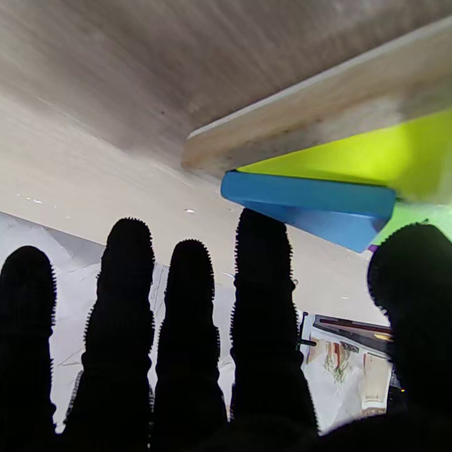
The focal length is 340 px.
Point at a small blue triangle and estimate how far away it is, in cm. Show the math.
Location: (339, 211)
Edges: (241, 205), (388, 221)
Apparent span = sqrt((388 - 241)^2 + (221 - 205)^2) = 148 px
Real span ≈ 3.9 cm
Depth = focal length * real span / apparent span = 340 * 3.9 / 148 = 9.0 cm
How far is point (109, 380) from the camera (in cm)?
9.4
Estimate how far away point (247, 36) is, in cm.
7.1
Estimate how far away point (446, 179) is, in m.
0.084
